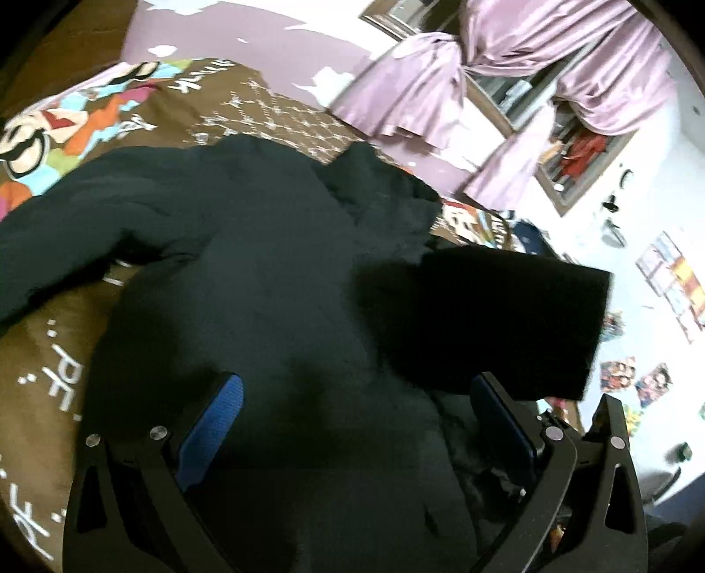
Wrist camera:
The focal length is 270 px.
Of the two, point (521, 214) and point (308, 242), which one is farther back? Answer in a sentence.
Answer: Point (521, 214) is farther.
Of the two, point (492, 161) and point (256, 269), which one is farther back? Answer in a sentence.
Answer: Point (492, 161) is farther.
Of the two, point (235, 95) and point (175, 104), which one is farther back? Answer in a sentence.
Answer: Point (235, 95) is farther.
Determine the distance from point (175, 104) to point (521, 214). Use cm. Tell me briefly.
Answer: Around 172.7 centimetres.
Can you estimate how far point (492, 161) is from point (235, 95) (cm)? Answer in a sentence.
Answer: The distance is about 114.3 centimetres.
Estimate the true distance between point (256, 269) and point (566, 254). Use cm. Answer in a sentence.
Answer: My estimate is 242.8 centimetres.
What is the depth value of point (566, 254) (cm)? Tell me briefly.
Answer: About 172.5 centimetres.
